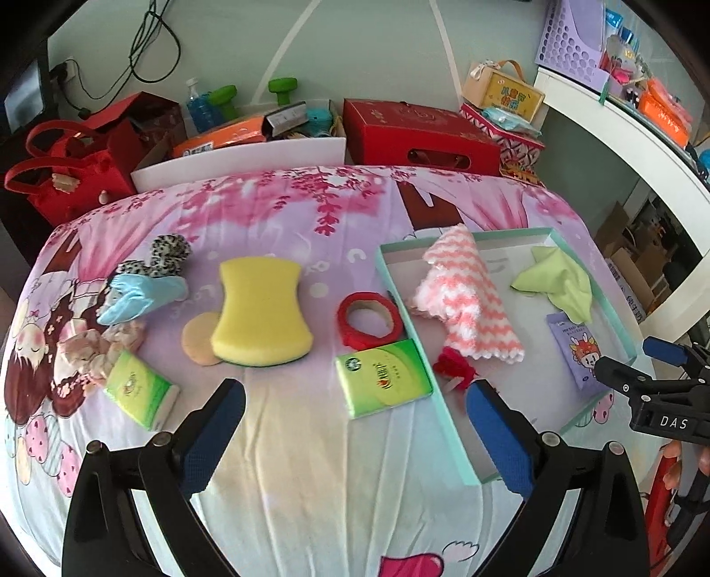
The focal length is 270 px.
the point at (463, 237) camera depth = 25.1 cm
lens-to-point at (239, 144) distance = 37.2 cm
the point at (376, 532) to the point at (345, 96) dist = 82.6 cm
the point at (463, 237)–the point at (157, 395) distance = 31.0 cm
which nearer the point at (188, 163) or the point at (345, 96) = The point at (188, 163)
